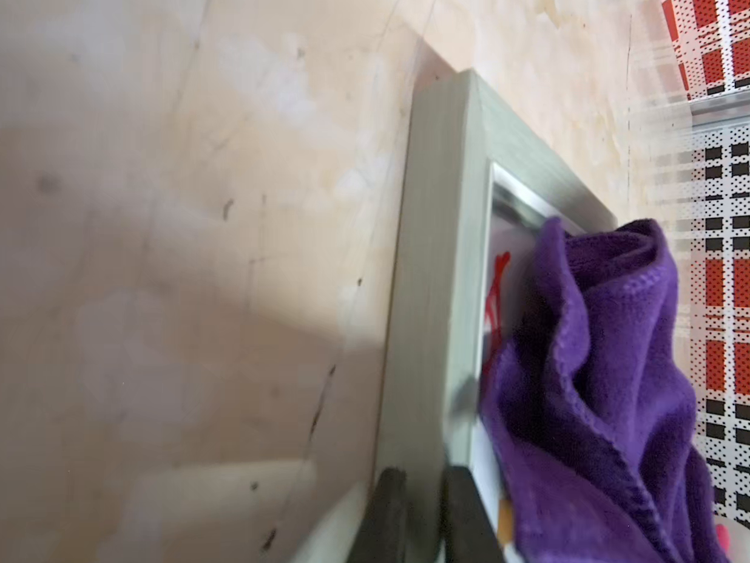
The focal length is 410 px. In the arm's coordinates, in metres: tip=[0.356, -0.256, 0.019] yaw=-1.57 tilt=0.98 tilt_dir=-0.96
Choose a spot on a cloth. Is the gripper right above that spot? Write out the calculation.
Cloth: pixel (601, 402)
Spot straight below the gripper: (418, 488)
Error right in the picture: about 0.054 m
Error up in the picture: about 0.011 m
Picture right, in the arm's axes = (cos(yaw), sin(yaw)) = (cos(-1.57), sin(-1.57)) = (0.001, -1.000)
Picture up, in the arm's axes = (-sin(yaw), cos(yaw)) = (1.000, 0.001)
Move = error right * picture right + error up * picture up = 0.054 * (0.001, -1.000) + 0.011 * (1.000, 0.001) = (0.011, -0.054) m
Goal = tip + move = (0.356, -0.256) + (0.011, -0.054) = (0.367, -0.310) m
Distance to move = sqrt(0.011^2 + (-0.054)^2) = 0.055 m
Lined up (within 0.02 m)? 0.055 >= 0.02, so no
